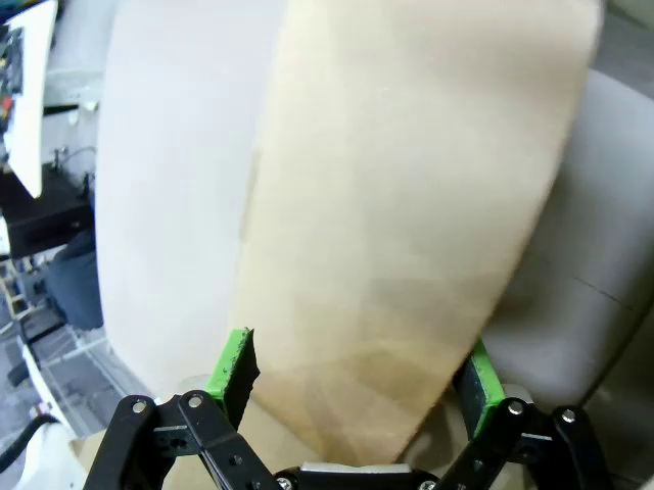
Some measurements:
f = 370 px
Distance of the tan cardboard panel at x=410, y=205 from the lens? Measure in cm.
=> 12.9
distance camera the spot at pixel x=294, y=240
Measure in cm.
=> 16.0
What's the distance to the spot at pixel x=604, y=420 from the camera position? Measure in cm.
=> 19.3
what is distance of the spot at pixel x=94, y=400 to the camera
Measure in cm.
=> 278.5
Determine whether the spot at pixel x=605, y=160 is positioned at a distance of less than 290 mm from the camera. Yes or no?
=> yes
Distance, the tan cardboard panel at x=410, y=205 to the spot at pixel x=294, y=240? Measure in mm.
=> 55
